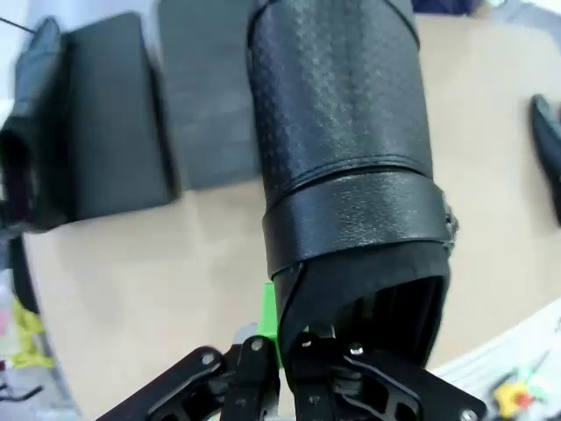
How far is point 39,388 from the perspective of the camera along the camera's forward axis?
1190mm

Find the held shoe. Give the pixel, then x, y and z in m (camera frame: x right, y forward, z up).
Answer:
(347,157), at (0.020, 0.096, 0.018)

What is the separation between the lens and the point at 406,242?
9.0cm

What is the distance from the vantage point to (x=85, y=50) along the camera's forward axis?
301 mm

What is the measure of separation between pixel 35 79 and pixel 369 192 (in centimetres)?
37.4

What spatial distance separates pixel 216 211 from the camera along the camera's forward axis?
0.415 metres

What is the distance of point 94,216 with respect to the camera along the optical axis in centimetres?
34.5

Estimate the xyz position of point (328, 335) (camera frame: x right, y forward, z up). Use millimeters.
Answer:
(17, 110, -43)

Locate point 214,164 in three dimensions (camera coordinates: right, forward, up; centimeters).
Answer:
(-7.7, 35.3, 6.0)

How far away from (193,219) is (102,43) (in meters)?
0.262

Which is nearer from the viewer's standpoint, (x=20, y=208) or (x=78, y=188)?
(x=20, y=208)

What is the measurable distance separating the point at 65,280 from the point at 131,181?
0.210 metres

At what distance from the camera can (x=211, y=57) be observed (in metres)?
0.327

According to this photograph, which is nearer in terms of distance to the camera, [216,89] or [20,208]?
[20,208]

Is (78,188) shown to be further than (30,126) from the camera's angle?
Yes

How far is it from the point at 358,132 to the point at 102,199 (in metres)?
0.344

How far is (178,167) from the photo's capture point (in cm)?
35.8

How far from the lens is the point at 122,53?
309 mm
